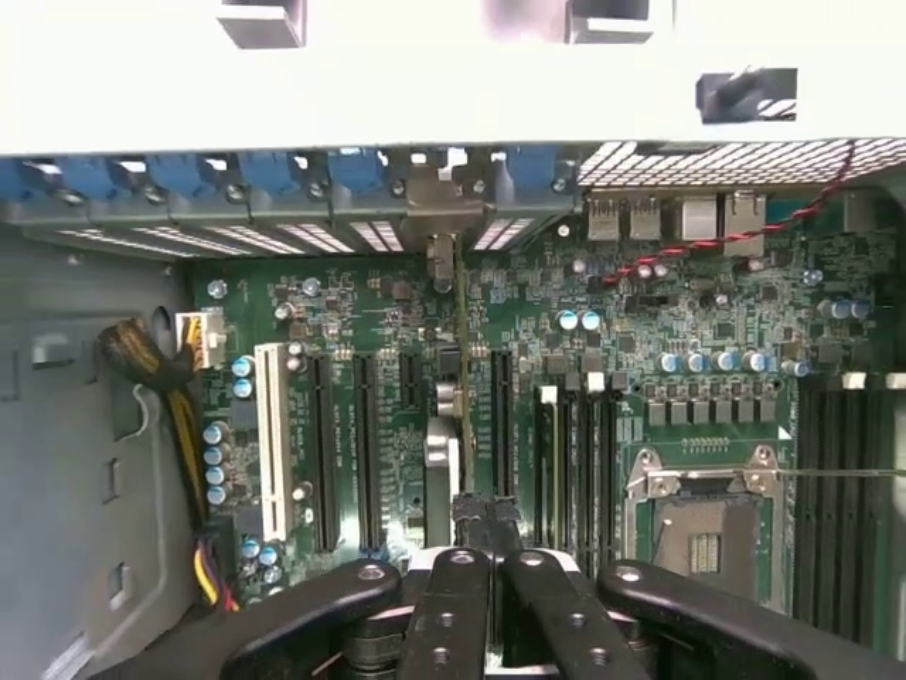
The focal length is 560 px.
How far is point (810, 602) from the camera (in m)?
0.26
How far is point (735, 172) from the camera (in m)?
0.20
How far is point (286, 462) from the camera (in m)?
0.25
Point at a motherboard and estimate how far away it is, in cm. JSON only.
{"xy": [624, 404], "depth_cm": 25.7}
